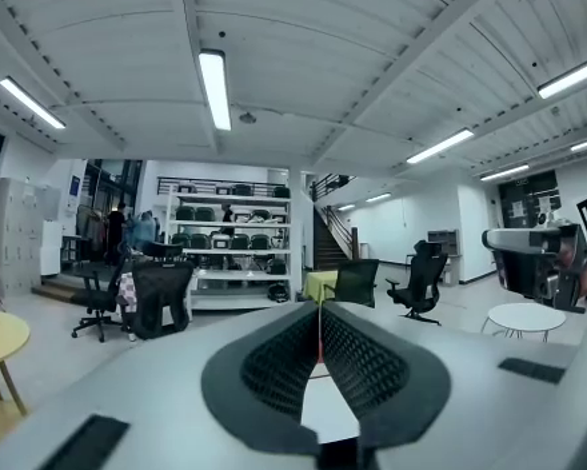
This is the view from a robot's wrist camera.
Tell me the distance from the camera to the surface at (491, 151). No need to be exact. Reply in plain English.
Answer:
The depth at the surface at (491, 151) is 9 feet.
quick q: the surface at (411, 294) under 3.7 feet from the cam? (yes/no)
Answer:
no
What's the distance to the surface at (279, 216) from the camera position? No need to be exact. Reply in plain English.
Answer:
In this image, the depth of the surface at (279, 216) is roughly 12 feet.
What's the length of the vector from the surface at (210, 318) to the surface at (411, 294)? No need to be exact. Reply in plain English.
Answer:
The actual distance between the surface at (210, 318) and the surface at (411, 294) is close to 9 feet.
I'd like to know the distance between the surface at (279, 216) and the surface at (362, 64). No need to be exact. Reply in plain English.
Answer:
The surface at (279, 216) and the surface at (362, 64) are 9 feet apart.
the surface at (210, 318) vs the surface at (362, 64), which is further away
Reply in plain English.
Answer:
Of the surface at (210, 318) and the surface at (362, 64), the one sitting further away is the surface at (210, 318).
